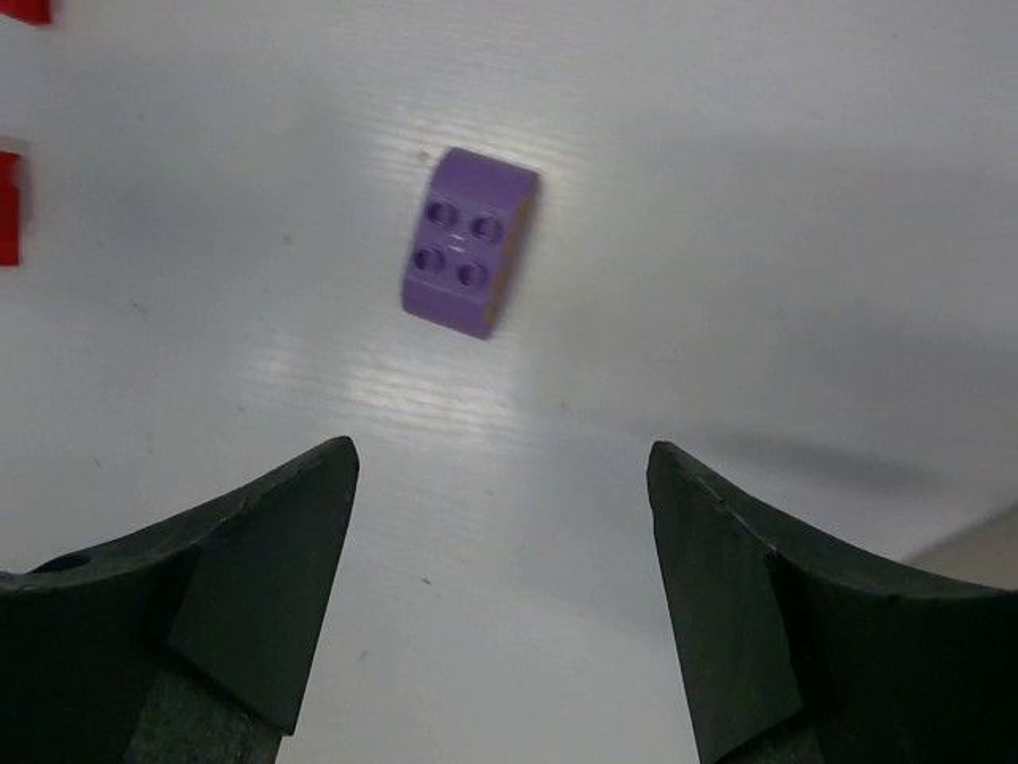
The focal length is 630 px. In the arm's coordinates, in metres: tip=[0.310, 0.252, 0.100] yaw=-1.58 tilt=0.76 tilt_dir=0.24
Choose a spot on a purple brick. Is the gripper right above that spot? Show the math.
Purple brick: pixel (479, 199)
Where the gripper would land: (562, 395)
Offset right in the image ≈ -0.024 m
Offset up in the image ≈ 0.068 m
Image right, in the arm's axes = (cos(yaw), sin(yaw)) = (cos(-1.58), sin(-1.58)) = (-0.009, -1.000)
Image up, in the arm's axes = (-sin(yaw), cos(yaw)) = (1.000, -0.009)
Move = offset right × image right + offset up × image up = -0.024 × (-0.009, -1.000) + 0.068 × (1.000, -0.009) = (0.068, 0.023) m
Target = tip + move = (0.310, 0.252) + (0.068, 0.023) = (0.378, 0.275) m
Distance to move = √(0.068² + 0.023²) = 0.072 m
Lined up (within 0.02 m)? 0.072 ≥ 0.02, so no
